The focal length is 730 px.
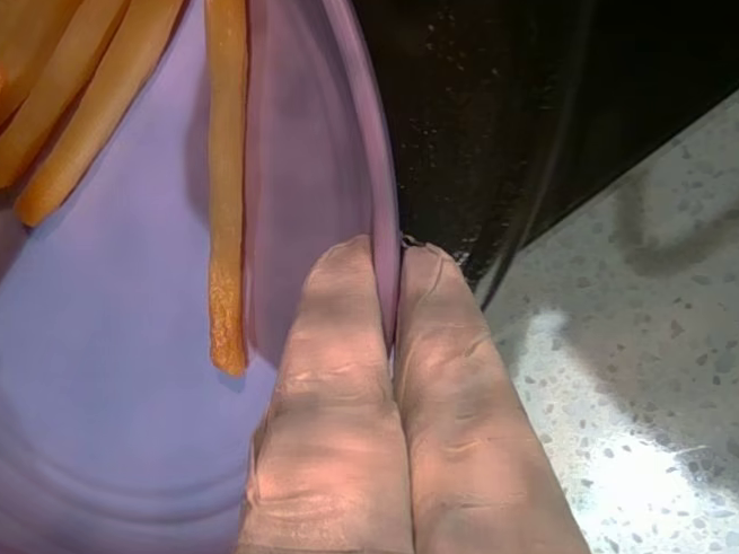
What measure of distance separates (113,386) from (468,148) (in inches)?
4.26

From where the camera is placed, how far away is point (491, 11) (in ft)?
0.572

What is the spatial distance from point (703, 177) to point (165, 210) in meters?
0.124

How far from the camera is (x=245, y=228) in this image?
0.155m

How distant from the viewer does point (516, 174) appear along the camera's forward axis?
0.602 ft

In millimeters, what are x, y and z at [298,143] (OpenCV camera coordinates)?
(-15, -26, 143)

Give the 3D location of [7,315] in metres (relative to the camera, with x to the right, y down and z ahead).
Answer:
(-0.101, 0.010, 0.193)

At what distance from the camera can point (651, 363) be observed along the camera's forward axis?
18.2 centimetres

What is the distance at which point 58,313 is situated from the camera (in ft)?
0.613

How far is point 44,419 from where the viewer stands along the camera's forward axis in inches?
7.44

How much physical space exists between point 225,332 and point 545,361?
0.085 m

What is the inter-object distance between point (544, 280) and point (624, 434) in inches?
1.74

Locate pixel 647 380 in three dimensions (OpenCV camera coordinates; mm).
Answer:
(67, 26, 184)

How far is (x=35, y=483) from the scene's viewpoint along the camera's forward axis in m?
0.185

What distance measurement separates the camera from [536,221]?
186 millimetres

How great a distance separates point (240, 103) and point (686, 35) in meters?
0.098

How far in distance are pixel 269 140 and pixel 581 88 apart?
0.250 feet

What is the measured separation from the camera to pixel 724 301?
0.576 ft
